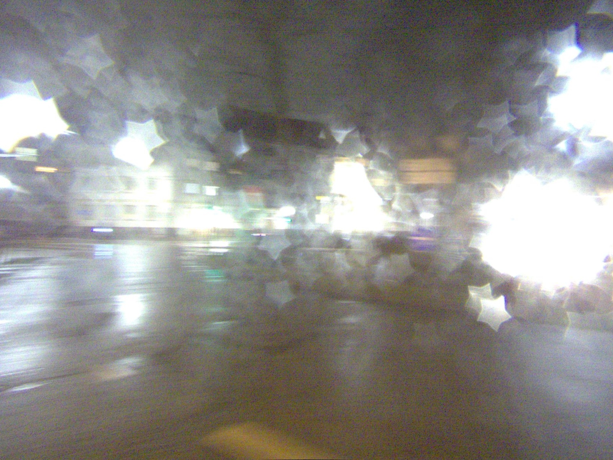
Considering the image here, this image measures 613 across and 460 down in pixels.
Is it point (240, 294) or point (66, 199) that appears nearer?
point (240, 294)

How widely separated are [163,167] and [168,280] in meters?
36.1

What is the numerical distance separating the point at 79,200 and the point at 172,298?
1740 inches

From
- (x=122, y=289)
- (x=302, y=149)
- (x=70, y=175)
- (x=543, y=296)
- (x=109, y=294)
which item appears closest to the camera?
(x=543, y=296)

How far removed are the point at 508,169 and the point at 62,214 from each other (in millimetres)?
57149

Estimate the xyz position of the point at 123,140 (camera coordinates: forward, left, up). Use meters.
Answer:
(43.13, 20.75, 9.69)

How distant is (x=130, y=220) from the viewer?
143 feet

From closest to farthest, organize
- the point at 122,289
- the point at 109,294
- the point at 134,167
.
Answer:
1. the point at 109,294
2. the point at 122,289
3. the point at 134,167

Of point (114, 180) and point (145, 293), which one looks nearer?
point (145, 293)

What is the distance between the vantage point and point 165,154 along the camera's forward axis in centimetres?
4273

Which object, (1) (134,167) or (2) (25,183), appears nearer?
(1) (134,167)

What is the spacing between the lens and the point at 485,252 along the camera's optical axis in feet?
30.9

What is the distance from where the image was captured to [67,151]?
5130 cm

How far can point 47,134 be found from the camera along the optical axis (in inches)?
2193

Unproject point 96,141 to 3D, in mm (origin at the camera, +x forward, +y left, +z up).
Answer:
(43673, 24141, 9739)

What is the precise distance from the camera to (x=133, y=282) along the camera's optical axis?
31.4 feet

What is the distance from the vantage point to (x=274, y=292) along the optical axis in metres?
8.66

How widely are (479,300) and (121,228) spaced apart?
145 ft

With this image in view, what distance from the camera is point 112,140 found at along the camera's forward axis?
143 ft

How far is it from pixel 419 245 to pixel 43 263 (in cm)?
1286

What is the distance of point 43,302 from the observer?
7.13 metres

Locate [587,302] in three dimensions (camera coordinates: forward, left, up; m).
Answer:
(6.71, -5.05, -1.25)

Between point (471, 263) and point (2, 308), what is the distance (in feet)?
33.4
